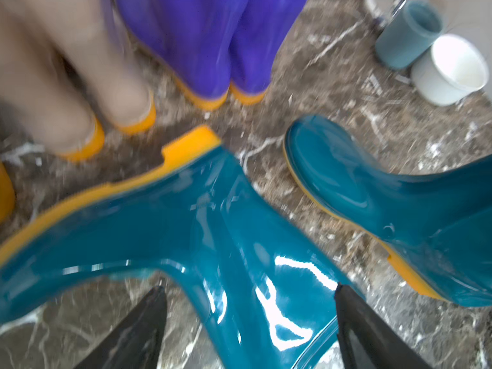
Relative to my fingers, the grey-blue cup is on my right.
